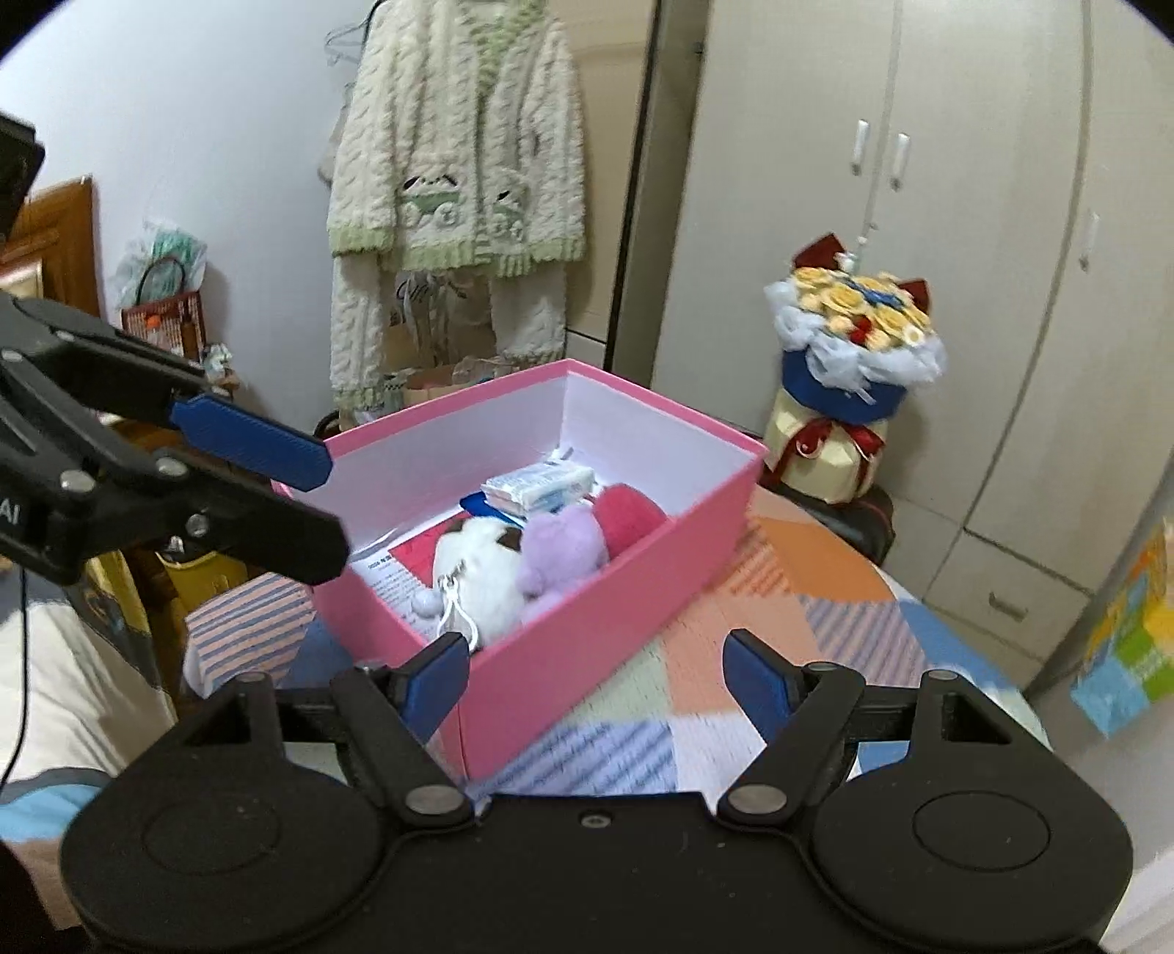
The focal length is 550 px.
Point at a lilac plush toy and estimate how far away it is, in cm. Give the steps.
Pixel: (564, 548)
Opposite edges: (519, 571), (607, 550)
Size in the image = sqrt((607 - 519)^2 + (571 - 550)^2) = 90 px
Real size ≈ 5.4 cm
Distance = focal length * real size / size in the image = 550 * 5.4 / 90 = 33.0 cm
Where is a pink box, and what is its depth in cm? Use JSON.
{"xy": [405, 468], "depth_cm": 39.3}
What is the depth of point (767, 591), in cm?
43.8
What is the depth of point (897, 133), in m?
0.636
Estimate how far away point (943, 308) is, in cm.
73.9
